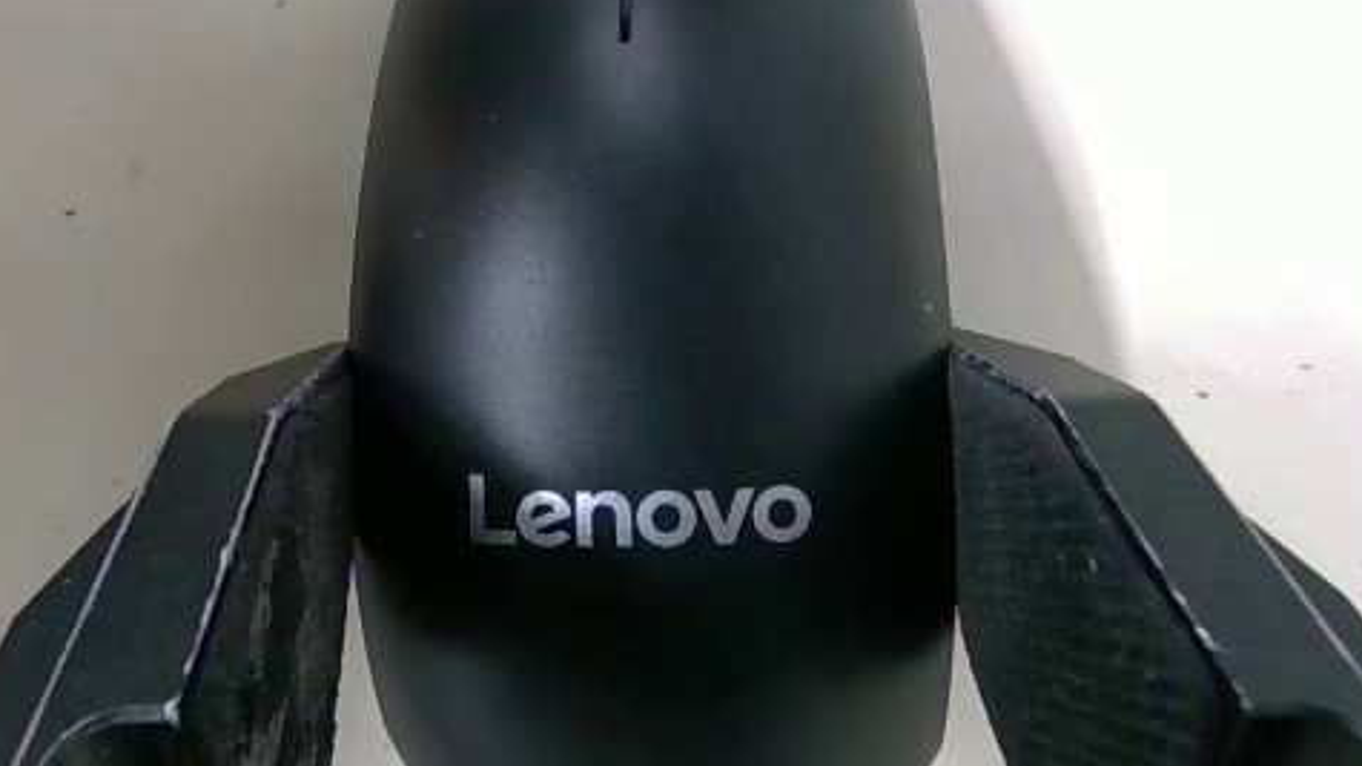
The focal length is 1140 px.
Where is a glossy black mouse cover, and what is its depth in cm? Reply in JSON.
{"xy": [655, 319], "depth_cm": 8.5}
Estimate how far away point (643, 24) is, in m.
0.096
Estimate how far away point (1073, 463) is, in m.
0.068
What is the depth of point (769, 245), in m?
0.088
